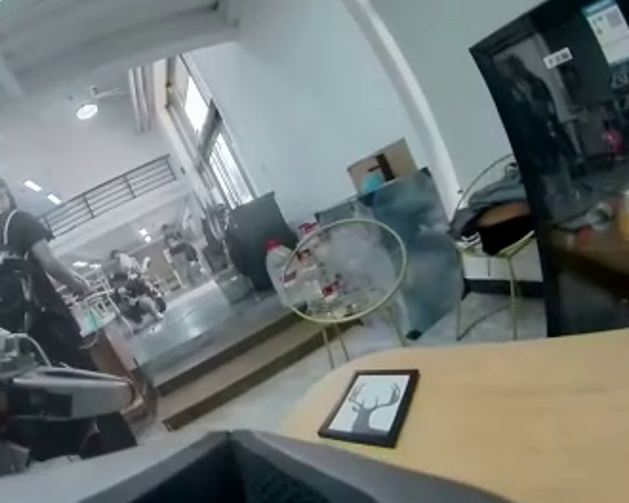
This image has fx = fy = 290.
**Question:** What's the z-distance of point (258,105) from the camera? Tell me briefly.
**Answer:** Along the camera's viewing axis, point (258,105) is 279 cm out.

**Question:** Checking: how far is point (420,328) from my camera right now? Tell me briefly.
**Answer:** Measured from the camera, point (420,328) is 156 cm away.

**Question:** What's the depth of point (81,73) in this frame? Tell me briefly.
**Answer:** The picture puts point (81,73) at a depth of 165 cm.

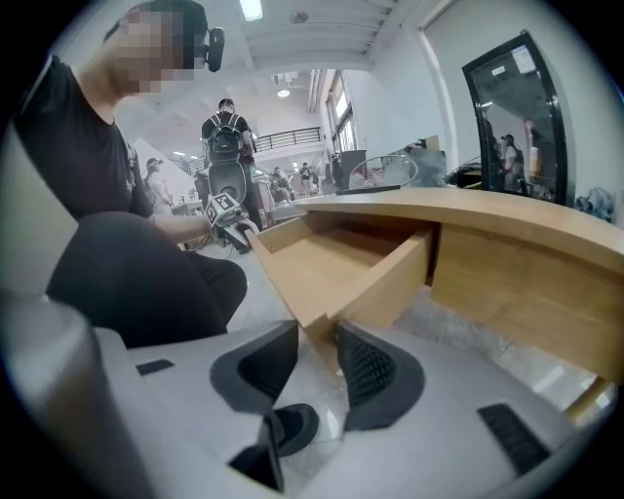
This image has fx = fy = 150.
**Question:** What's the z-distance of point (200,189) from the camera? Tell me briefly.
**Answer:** Along the camera's viewing axis, point (200,189) is 256 cm out.

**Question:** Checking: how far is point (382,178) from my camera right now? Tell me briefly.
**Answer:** Measured from the camera, point (382,178) is 158 cm away.

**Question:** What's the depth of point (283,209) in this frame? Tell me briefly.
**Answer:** The picture puts point (283,209) at a depth of 228 cm.

